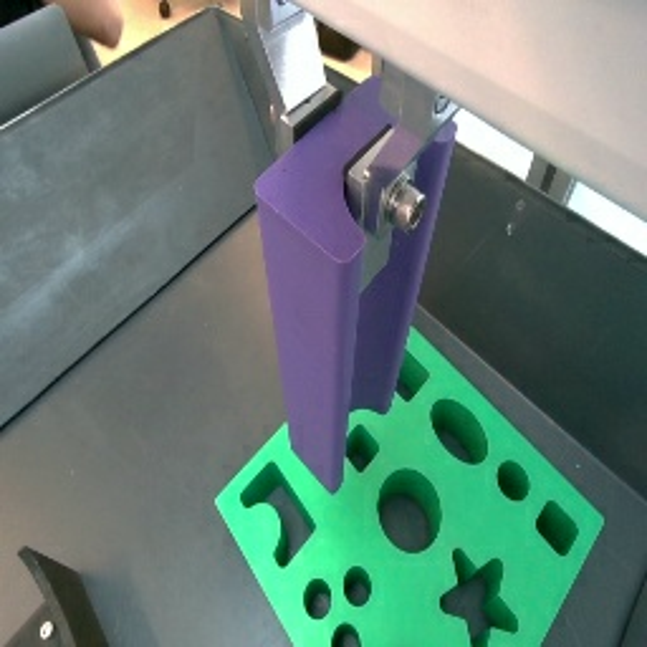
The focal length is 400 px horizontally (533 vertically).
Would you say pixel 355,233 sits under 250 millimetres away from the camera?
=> yes
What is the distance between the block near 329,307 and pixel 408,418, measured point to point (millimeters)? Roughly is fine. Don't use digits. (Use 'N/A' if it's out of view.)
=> two hundred sixty-seven millimetres
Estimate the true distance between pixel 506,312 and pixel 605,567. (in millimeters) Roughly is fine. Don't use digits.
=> one hundred eighty-eight millimetres
